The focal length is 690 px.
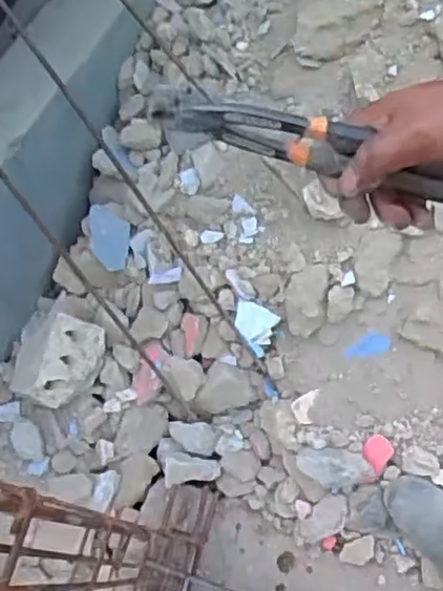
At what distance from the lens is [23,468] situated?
1265mm

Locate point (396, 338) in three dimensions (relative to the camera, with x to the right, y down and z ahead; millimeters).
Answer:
(299, 74, 1164)

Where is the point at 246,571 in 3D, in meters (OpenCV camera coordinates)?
(0.043, 0.482, 1.181)

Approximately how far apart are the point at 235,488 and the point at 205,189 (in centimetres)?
54.5

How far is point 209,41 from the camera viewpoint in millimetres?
1226

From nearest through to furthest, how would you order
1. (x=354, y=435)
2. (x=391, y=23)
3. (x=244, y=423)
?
(x=391, y=23) < (x=354, y=435) < (x=244, y=423)

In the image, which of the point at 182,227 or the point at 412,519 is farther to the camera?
the point at 182,227

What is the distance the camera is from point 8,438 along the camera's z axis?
4.221 feet

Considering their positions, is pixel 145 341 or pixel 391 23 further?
pixel 145 341

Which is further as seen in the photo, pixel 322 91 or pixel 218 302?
pixel 218 302

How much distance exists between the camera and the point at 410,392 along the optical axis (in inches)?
46.49

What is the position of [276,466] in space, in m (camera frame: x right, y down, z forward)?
(0.103, 0.320, 1.272)

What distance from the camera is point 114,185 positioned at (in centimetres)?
132.8

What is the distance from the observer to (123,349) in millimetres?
1292

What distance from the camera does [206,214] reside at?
125.1cm

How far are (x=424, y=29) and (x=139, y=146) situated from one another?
0.53m

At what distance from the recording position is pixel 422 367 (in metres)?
1.17

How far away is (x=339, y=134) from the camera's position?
46.8 cm

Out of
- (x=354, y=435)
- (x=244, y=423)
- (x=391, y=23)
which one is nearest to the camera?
(x=391, y=23)

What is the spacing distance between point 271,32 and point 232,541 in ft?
2.89

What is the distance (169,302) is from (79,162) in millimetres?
293

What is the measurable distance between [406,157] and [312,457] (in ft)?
2.72

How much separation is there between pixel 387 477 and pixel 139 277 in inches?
22.93
